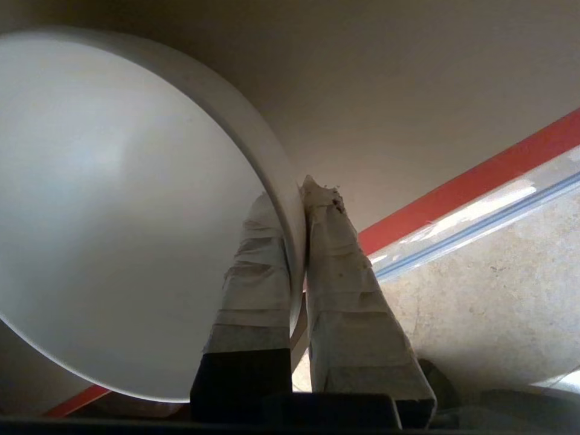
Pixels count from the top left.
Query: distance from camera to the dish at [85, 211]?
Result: roughly 154mm
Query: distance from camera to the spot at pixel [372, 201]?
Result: roughly 150mm
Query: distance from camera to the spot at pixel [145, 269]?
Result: roughly 158mm
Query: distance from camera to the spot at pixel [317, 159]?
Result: roughly 156mm
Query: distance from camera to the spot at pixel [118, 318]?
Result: roughly 152mm
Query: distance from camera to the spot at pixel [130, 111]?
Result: roughly 138mm
